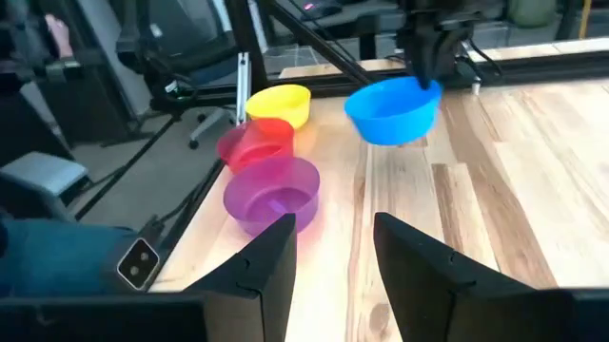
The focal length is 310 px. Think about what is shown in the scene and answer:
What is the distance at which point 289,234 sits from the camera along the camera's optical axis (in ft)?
0.283

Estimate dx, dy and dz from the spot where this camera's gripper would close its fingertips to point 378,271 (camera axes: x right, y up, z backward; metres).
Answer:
(0.059, -0.083, -0.208)

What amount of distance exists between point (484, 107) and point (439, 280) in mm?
545

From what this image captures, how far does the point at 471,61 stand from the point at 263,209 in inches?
19.28

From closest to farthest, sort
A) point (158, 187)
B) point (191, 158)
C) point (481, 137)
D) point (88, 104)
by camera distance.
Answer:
point (481, 137)
point (158, 187)
point (191, 158)
point (88, 104)

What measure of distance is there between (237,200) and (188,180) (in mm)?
1796

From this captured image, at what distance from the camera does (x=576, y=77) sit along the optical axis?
536mm

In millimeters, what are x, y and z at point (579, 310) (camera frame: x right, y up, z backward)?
(31, -16, -36)

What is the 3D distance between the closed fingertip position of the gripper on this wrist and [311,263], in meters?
0.243

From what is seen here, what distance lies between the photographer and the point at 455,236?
33.4cm

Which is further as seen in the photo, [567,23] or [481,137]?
[567,23]

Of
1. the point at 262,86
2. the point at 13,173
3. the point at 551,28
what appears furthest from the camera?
the point at 551,28

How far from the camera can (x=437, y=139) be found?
0.474 m

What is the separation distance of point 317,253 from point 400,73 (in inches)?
17.75

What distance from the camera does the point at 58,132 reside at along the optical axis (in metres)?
2.722

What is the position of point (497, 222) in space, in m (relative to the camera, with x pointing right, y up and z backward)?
(0.205, -0.055, -0.338)

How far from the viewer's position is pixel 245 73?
62.2cm

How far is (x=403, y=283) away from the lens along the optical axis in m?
0.081

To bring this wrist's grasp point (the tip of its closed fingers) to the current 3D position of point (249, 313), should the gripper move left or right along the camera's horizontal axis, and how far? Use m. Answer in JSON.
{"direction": "left", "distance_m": 0.020}

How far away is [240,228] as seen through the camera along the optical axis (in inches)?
15.64

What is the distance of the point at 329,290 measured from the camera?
1.016 feet

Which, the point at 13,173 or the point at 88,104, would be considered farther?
the point at 88,104

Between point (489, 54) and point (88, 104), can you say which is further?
point (88, 104)

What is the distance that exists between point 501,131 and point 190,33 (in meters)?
2.341

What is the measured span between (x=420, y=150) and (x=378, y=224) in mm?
387

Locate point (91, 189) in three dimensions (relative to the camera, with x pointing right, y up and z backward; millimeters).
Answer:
(-1557, -122, -2186)

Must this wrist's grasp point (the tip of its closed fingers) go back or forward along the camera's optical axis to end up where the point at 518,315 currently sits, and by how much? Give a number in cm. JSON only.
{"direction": "back", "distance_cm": 6.5}
